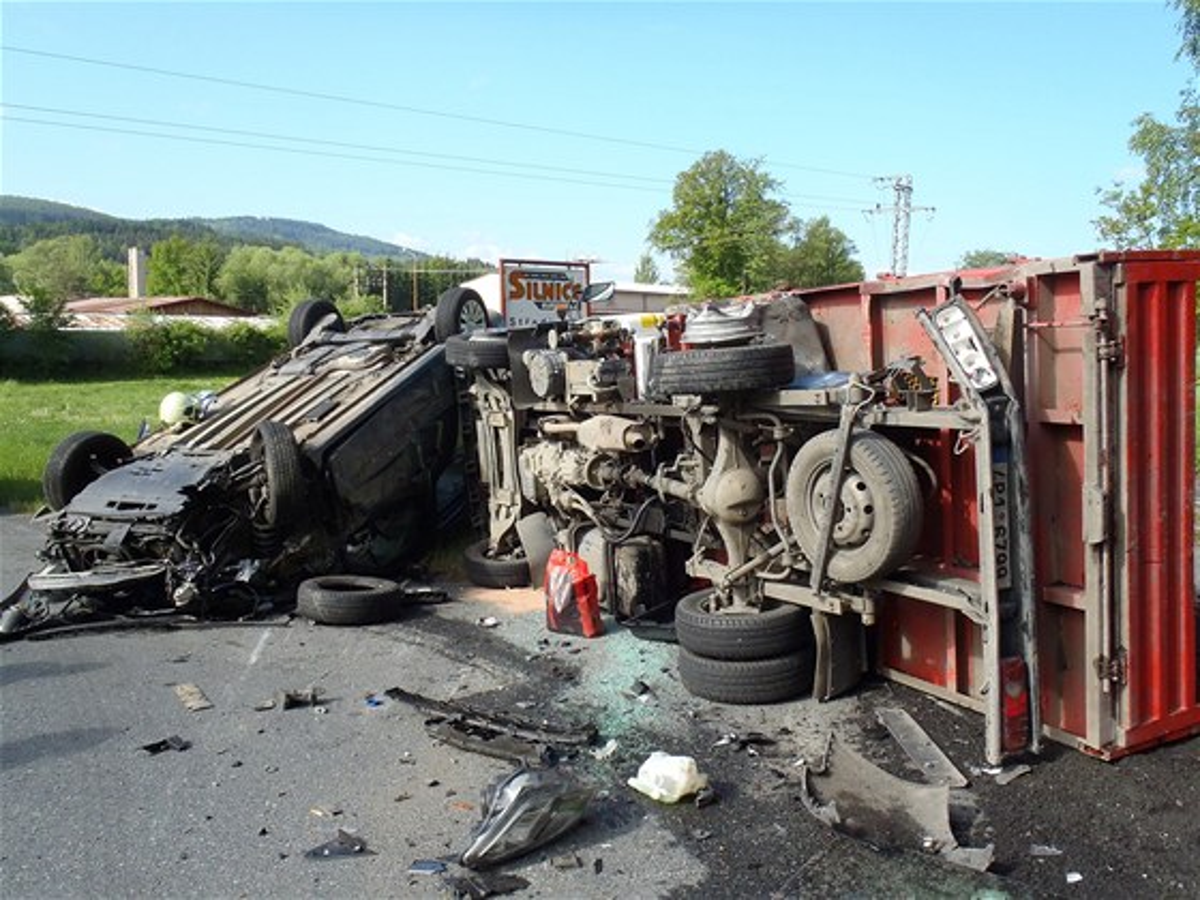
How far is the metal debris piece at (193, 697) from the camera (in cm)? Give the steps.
Endpoints: (180, 683), (202, 710)
Actual span ≈ 17.8 cm
Span in the image = √((202 − 180)² + (710 − 683)²) = 35 px
Focal length ≈ 1030 px
Distance from the camera = focal length × actual span ÷ span in the image = 1030 × 17.8 ÷ 35 = 523.8 cm
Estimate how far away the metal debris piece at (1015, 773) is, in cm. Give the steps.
Endpoints: (994, 782), (1029, 764)
Actual span ≈ 14.8 cm
Span in the image = √((1029 − 994)² + (782 − 764)²) = 39 px
Distance from the camera = focal length × actual span ÷ span in the image = 1030 × 14.8 ÷ 39 = 390.9 cm
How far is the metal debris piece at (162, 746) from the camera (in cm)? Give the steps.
Endpoints: (140, 748), (190, 742)
Actual span ≈ 22.7 cm
Span in the image = √((190 − 140)² + (748 − 742)²) = 50 px
Distance from the camera = focal length × actual span ÷ span in the image = 1030 × 22.7 ÷ 50 = 467.6 cm
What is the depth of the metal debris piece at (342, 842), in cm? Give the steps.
Endpoints: (304, 852), (368, 845)
Actual span ≈ 22.4 cm
Span in the image = √((368 − 304)² + (852 − 845)²) = 64 px
Distance from the camera = focal length × actual span ÷ span in the image = 1030 × 22.4 ÷ 64 = 360.5 cm
